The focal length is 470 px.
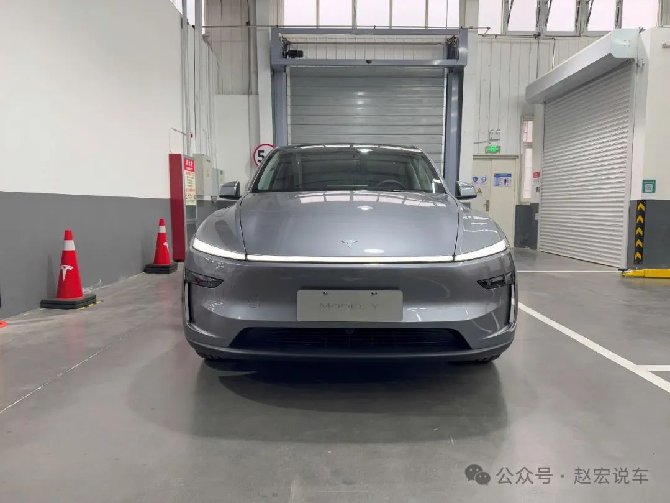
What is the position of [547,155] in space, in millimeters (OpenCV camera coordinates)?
(4401, -1982, 9677)

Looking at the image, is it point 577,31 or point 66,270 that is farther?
point 577,31

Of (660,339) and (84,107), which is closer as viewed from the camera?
(660,339)

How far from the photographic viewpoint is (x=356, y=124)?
9.84m

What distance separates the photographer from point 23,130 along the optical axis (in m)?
3.85

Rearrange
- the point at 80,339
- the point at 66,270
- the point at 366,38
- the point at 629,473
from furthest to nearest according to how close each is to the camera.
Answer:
1. the point at 366,38
2. the point at 66,270
3. the point at 80,339
4. the point at 629,473

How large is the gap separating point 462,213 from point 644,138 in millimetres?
5725

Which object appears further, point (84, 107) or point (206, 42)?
point (206, 42)

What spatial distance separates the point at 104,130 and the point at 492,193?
8317 millimetres

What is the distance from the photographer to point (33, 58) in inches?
156

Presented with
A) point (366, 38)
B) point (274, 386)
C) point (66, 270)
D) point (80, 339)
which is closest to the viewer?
point (274, 386)

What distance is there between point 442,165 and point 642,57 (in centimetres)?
407

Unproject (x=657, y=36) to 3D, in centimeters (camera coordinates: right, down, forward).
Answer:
(434, -289, 629)

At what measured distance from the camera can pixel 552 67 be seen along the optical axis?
10418 millimetres

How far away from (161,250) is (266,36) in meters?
5.64

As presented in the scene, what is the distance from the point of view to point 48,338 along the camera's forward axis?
315cm

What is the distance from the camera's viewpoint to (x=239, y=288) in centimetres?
188

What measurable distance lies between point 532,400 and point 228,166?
924 cm

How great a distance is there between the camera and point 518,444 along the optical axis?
1788mm

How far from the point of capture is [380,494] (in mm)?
1479

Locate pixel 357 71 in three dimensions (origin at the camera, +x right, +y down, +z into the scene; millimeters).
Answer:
(462, -3723, 9656)

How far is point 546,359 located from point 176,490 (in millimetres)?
2181

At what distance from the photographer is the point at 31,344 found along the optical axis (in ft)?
9.87
